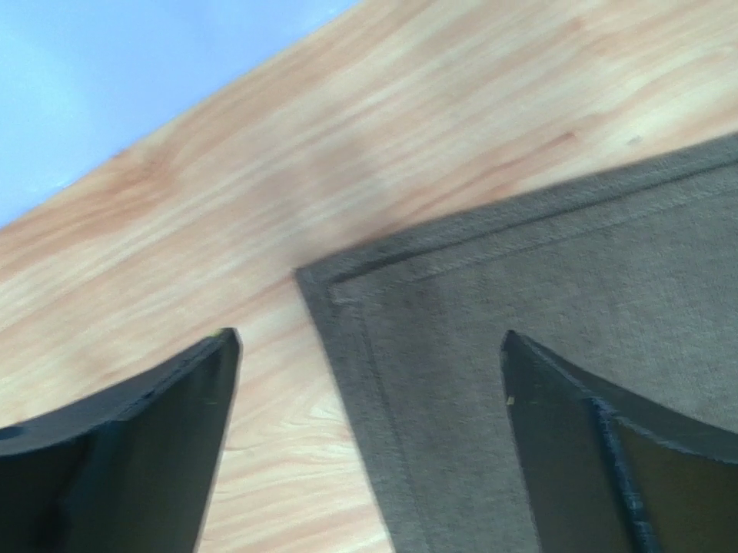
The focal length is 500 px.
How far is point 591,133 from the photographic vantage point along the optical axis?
198mm

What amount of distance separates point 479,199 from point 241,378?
0.133 meters

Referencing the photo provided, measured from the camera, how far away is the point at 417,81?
211mm

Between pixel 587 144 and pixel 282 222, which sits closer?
pixel 587 144

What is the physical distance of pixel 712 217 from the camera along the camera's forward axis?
190mm

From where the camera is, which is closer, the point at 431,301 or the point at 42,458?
the point at 42,458

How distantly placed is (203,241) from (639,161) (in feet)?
0.620

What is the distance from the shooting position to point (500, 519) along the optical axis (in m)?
0.208

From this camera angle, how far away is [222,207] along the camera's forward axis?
0.752 feet

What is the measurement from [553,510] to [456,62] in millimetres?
173

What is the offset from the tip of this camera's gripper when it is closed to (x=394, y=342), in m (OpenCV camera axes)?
(0.011, 0.008, 0.066)

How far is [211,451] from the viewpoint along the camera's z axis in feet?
0.414

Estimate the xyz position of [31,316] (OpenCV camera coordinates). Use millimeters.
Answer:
(-170, 20, 251)

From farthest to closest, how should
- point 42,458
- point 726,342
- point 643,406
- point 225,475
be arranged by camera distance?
point 225,475 > point 726,342 > point 643,406 > point 42,458

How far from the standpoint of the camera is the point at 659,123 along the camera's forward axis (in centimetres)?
19.3

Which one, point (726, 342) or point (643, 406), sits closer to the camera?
point (643, 406)

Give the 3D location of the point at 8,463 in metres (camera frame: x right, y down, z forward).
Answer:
(-0.041, 0.021, 0.056)

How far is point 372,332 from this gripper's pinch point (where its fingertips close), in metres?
0.068

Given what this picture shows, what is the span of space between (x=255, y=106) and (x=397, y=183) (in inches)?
2.92

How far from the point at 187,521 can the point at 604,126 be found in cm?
19.7

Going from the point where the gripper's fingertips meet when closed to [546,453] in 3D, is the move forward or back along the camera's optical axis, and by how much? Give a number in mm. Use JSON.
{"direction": "back", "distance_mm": 37}

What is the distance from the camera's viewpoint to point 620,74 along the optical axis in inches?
7.71

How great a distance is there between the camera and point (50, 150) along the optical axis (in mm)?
227

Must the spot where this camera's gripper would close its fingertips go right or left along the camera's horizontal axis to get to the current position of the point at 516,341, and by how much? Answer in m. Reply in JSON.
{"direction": "right", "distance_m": 0.040}

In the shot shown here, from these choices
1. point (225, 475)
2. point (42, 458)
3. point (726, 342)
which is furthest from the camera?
point (225, 475)

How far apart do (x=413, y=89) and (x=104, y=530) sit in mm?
190

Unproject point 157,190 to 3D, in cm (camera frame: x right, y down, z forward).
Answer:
(-10.0, -4.0, 23.6)
